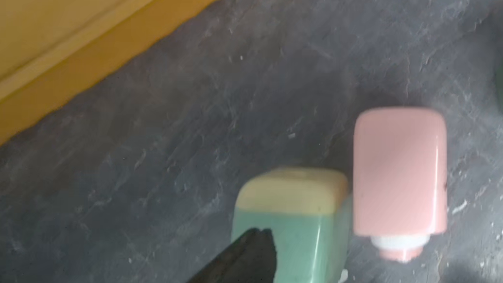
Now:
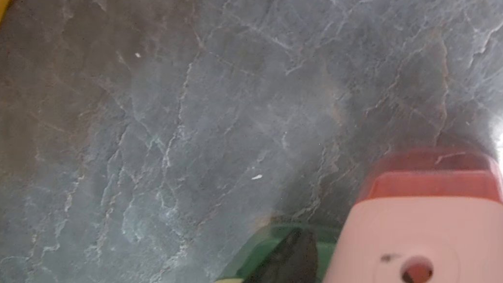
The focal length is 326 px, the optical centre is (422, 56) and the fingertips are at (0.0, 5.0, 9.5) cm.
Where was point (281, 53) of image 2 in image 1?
[325, 60]
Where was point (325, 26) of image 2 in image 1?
[351, 48]
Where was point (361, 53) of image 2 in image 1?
[368, 62]
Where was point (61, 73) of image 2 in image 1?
[185, 65]
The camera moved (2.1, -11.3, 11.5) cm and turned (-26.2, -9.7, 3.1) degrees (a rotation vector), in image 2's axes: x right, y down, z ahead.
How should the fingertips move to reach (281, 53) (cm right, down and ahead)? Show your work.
Same point in image 1: (325, 60)
Lens distortion: small
Without the rotation = (325, 60) rotated by (26.2, 9.7, -3.1) degrees = (373, -92)
Shift in y = -92 − 53 = -145 px
Pixels from centre = -92 − 56 = -148 px
Depth = (focal length × move down − pixels from centre × move ahead) / shift = (326 × (-11.3) − (-148) × 11.5) / (-145) = (-3683.8 − (-1702)) / (-145) = -1981.8 / (-145) = 13.7 cm
Right of the camera = (x − centre x) × depth / focal length = (281 − 422) × 13.7 / 326 = -5.9 cm
Down from the camera = (y − centre y) × depth / focal length = (53 − 56) × 13.7 / 326 = -0.1 cm
From the fingertips = (right, down, depth) − fingertips = (-5.9, -0.1, 13.7) − (0.0, 5.0, 9.5) = (-5.9, -5.1, 4.2) cm
Would the fingertips close on that exact spot? no
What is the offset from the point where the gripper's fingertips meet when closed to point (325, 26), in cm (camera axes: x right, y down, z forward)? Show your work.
Same point in image 1: (351, 48)
Lens distortion: small
Without the rotation = (351, 48) rotated by (26.2, 9.7, -3.1) degrees = (398, -110)
Shift in y = -110 − 26 = -136 px
Pixels from centre = -110 − 56 = -166 px
Depth = (focal length × move down − pixels from centre × move ahead) / shift = (326 × (-11.3) − (-166) × 11.5) / (-136) = (-3683.8 − (-1909)) / (-136) = -1774.8 / (-136) = 13.0 cm
Right of the camera = (x − centre x) × depth / focal length = (325 − 422) × 13.0 / 326 = -3.9 cm
Down from the camera = (y − centre y) × depth / focal length = (26 − 56) × 13.0 / 326 = -1.2 cm
From the fingertips = (right, down, depth) − fingertips = (-3.9, -1.2, 13.0) − (0.0, 5.0, 9.5) = (-3.9, -6.2, 3.5) cm
Would the fingertips close on that exact spot? no
